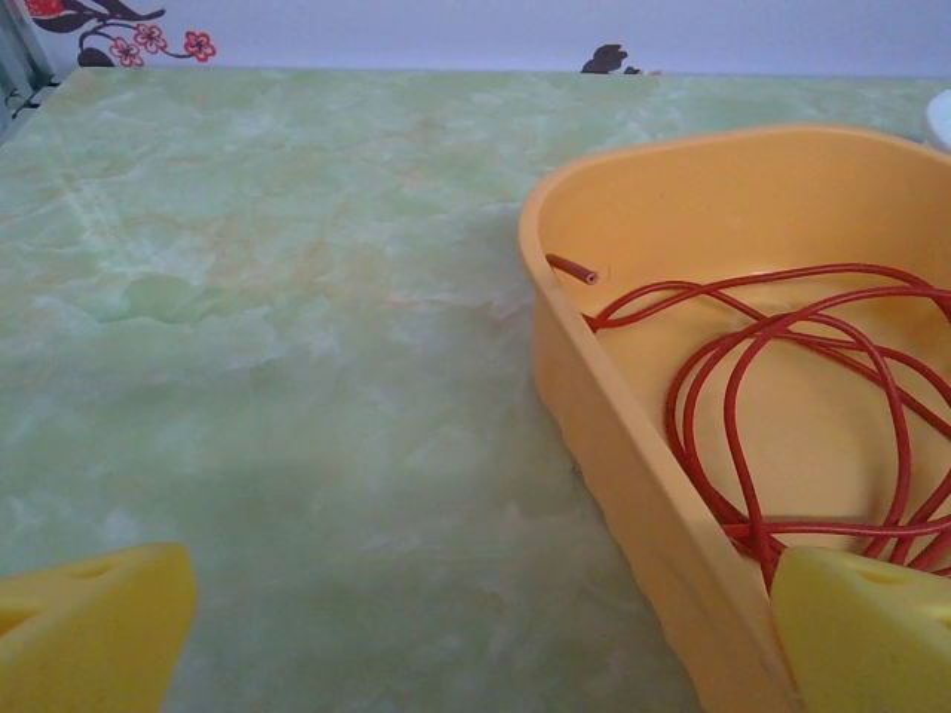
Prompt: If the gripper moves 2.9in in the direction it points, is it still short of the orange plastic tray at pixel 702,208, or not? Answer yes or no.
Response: Yes.

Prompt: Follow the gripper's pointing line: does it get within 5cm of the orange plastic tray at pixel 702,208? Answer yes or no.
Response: No.

